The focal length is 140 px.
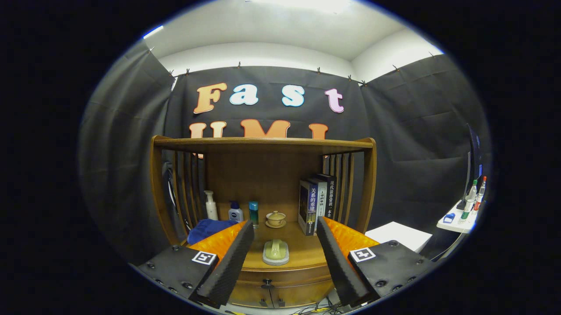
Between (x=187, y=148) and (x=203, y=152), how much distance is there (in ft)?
0.45

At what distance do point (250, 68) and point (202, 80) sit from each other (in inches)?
18.57

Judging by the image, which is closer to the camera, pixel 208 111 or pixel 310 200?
pixel 310 200

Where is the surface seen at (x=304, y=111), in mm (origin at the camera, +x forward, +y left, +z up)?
(1087, -160, 479)

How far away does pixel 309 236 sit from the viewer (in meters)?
0.51

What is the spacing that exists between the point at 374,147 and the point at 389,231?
0.73 m

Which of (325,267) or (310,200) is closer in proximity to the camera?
(325,267)

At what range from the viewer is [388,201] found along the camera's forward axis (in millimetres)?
968

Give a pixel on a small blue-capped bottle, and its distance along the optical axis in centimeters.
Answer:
(236, 212), 55.7 centimeters

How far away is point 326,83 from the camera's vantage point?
1139 mm

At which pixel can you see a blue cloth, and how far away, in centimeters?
[206,229], 40.8 centimeters

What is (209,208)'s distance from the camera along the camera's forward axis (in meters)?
0.53

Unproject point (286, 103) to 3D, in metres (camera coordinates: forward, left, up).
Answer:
(1.064, -0.014, 0.548)

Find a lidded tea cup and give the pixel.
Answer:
(276, 218)

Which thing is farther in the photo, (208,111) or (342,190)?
(208,111)

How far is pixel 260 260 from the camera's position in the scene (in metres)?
0.34

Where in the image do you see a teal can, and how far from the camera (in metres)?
[254,213], 0.567 metres

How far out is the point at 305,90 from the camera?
1.09 m

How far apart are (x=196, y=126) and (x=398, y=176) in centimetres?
173.0

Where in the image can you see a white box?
(399,236)

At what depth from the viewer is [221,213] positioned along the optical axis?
24.46 inches

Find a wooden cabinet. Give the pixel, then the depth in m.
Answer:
(262, 174), 0.646 m

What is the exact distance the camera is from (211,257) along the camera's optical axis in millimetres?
62
